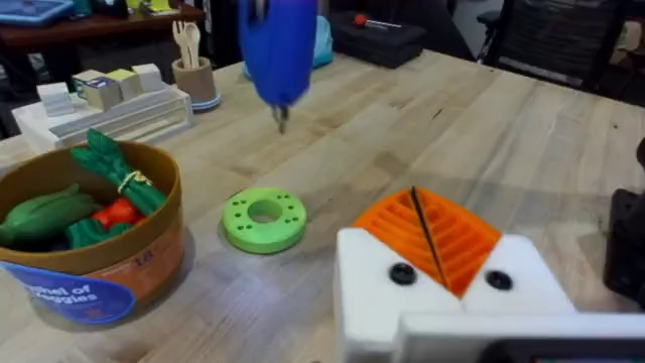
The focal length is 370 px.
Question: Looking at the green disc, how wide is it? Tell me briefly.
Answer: Around 85 millimetres across.

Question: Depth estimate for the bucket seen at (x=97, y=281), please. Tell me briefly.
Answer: Depth: 255 millimetres.

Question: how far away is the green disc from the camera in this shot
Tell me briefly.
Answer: It's 408 millimetres away.

